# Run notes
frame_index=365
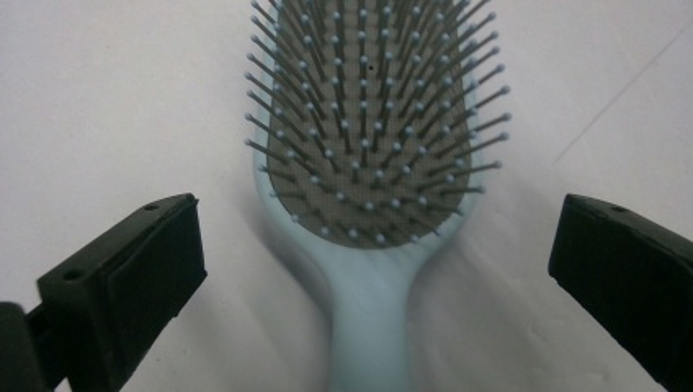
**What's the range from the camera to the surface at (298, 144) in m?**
Approximately 0.10 m

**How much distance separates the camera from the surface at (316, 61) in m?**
Approximately 0.09 m

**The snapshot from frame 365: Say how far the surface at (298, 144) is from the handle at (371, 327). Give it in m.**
Approximately 0.05 m

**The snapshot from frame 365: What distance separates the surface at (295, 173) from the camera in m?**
Approximately 0.10 m

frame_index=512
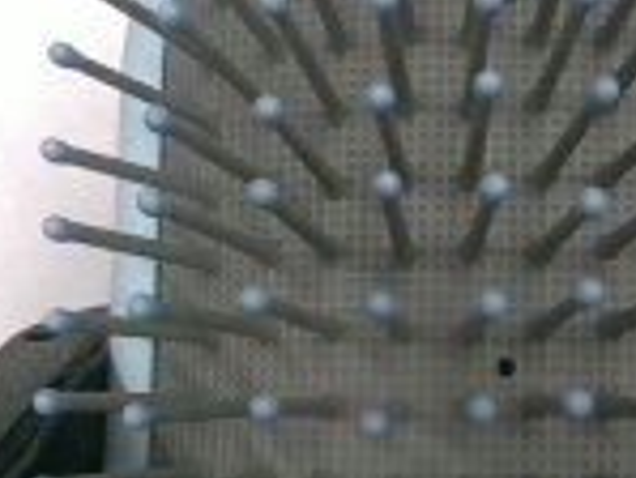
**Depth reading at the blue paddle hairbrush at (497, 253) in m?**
Approximately 0.08 m

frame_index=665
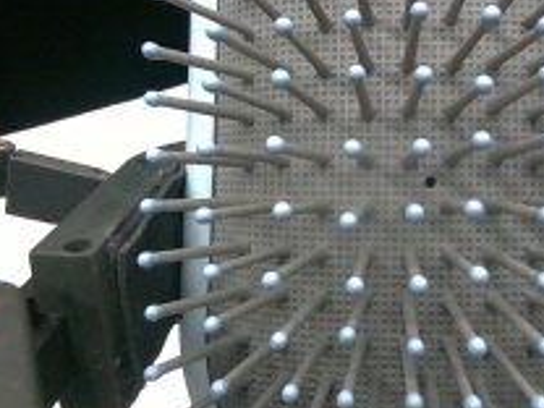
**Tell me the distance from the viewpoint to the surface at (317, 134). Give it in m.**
Approximately 0.08 m

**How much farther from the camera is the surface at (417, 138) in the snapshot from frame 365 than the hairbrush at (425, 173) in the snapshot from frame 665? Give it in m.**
0.02 m

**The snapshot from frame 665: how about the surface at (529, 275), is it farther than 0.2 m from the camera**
No

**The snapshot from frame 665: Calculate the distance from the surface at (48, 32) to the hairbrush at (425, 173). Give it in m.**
Approximately 1.03 m

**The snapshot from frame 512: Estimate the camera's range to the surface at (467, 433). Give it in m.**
Approximately 0.08 m

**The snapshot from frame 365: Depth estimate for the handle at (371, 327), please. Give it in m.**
Approximately 0.09 m

